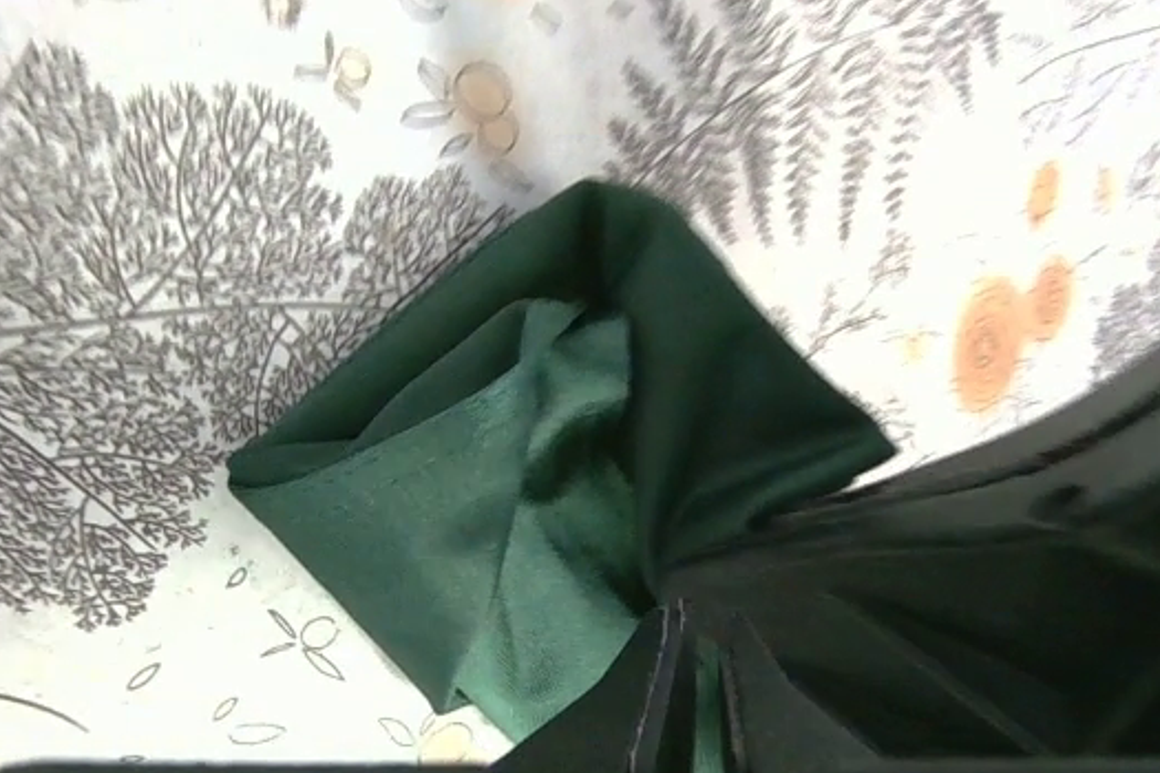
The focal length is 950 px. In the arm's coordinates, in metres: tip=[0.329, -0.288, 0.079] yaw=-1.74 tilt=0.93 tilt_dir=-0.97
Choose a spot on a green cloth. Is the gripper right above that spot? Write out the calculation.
Green cloth: at (575, 416)
Going straight down, the gripper lands at: (535, 549)
Offset right in the picture ≈ 0.007 m
Offset up in the picture ≈ 0.026 m
Picture right, in the arm's axes = (cos(yaw), sin(yaw)) = (cos(-1.74), sin(-1.74)) = (-0.168, -0.986)
Picture up, in the arm's axes = (-sin(yaw), cos(yaw)) = (0.986, -0.168)
Move = offset right * picture right + offset up * picture up = 0.007 * (-0.168, -0.986) + 0.026 * (0.986, -0.168) = (0.024, -0.011) m
Target = tip + move = (0.329, -0.288) + (0.024, -0.011) = (0.353, -0.299) m
Distance to move = sqrt(0.024^2 + (-0.011)^2) = 0.026 m
Lined up (within 0.02 m)? 0.026 >= 0.02, so no
